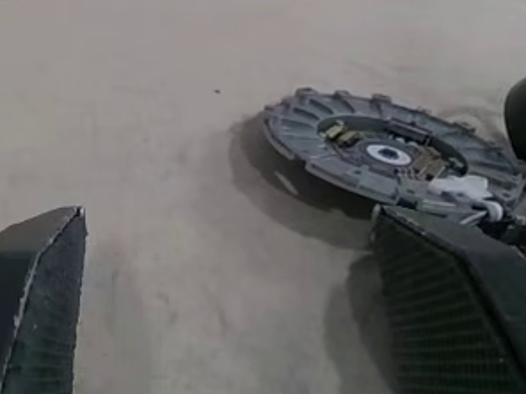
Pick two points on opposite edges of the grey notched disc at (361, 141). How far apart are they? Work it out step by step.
Real span ≈ 8.4 cm
Opposite edges: (267, 108), (520, 199)
Span in the image = sqrt((520 - 267)^2 + (199 - 108)^2) = 269 px
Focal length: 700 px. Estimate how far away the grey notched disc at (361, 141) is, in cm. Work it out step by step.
Distance from the camera = focal length * real span / span in the image = 700 * 8.4 / 269 = 21.9 cm
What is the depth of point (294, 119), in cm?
23.6
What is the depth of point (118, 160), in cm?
21.8
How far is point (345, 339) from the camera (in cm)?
18.6
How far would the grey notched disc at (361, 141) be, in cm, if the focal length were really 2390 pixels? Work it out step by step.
Distance from the camera = focal length * real span / span in the image = 2390 * 8.4 / 269 = 74.6 cm
